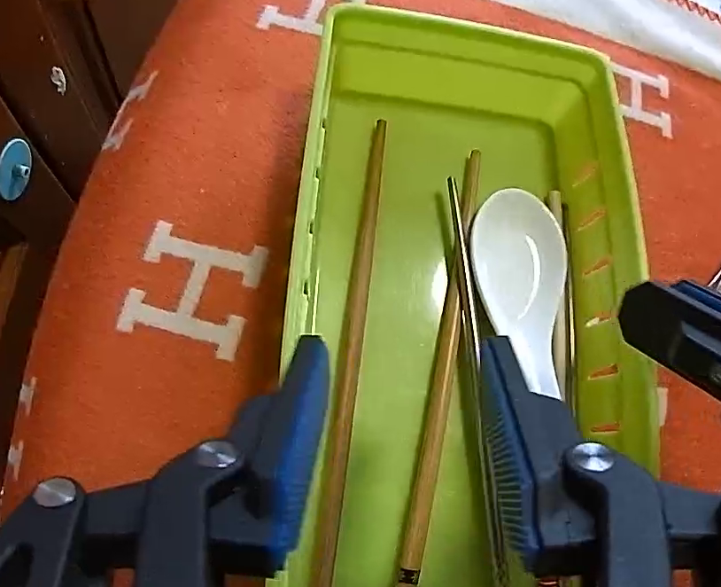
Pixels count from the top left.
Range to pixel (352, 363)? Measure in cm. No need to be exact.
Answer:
approx. 19 cm
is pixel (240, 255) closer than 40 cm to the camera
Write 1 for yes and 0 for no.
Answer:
1
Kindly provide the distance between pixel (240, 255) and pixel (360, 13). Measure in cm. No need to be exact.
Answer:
approx. 10 cm
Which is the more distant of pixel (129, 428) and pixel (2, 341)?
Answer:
pixel (2, 341)
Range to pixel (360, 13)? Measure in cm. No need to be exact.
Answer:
approx. 19 cm
